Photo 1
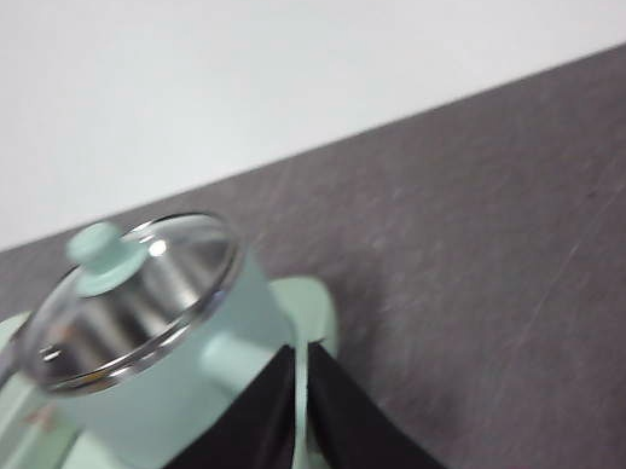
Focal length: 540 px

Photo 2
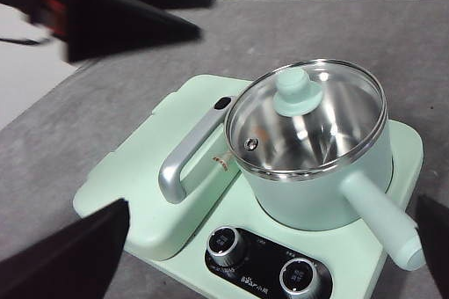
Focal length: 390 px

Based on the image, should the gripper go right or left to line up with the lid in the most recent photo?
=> right
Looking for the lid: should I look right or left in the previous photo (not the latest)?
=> left
